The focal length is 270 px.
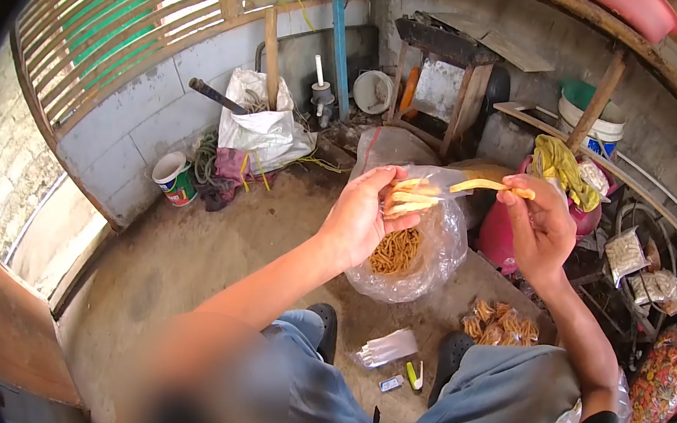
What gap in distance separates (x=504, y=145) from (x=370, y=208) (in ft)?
3.387

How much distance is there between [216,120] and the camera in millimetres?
1197

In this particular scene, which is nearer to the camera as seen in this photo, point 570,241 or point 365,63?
point 570,241

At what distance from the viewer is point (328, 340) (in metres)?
0.689

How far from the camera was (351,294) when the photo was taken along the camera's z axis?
2.704 feet

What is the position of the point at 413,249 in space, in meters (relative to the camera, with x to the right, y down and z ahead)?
(0.233, 0.118, 0.801)

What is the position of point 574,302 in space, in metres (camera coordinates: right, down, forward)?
(0.277, 0.104, 0.209)

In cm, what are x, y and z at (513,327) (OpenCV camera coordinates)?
(54.5, 36.2, 64.8)

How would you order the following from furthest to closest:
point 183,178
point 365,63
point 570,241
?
1. point 365,63
2. point 183,178
3. point 570,241

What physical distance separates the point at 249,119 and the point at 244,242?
0.461 m

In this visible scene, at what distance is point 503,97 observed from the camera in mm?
1022

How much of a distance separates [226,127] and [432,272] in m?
0.954

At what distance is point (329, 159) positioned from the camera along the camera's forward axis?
1.196 metres

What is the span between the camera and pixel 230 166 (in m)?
1.022

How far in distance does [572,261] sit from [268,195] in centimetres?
137.6

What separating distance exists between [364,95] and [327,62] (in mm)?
290

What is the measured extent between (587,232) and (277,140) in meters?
1.233

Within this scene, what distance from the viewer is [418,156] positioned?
0.990 meters

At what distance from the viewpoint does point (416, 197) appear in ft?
0.933

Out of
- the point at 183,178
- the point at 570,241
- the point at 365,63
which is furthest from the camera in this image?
the point at 365,63

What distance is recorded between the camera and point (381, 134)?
1040 millimetres
